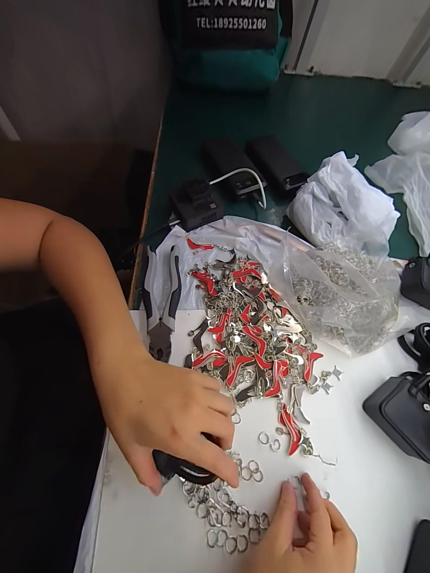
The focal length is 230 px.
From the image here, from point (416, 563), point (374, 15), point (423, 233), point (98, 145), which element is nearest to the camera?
point (416, 563)

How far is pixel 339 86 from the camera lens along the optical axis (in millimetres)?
709

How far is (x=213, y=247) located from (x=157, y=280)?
0.11 meters

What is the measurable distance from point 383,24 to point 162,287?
100.3cm

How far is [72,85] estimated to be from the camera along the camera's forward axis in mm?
740

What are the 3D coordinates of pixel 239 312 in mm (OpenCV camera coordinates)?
(35, 38, 332)

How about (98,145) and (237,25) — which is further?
(98,145)

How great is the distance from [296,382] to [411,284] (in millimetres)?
243

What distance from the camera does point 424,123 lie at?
506mm

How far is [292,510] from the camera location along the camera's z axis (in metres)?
0.23

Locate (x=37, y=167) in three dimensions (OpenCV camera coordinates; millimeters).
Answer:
(-796, -534, 1018)

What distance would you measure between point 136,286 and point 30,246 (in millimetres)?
133

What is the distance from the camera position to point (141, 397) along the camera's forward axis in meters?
0.20

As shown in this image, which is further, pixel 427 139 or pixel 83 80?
pixel 83 80

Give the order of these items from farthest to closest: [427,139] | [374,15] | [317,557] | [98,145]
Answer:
[98,145]
[374,15]
[427,139]
[317,557]

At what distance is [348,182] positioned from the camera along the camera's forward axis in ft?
1.16

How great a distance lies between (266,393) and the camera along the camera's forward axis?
0.29m

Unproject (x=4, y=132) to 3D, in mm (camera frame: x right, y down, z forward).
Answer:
(-720, -527, 774)

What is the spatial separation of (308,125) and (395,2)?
0.32m

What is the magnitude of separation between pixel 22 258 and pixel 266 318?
31.4cm

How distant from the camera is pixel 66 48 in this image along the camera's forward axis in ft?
2.06

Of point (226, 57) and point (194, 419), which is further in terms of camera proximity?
point (226, 57)

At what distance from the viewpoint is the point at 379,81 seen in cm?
70.4
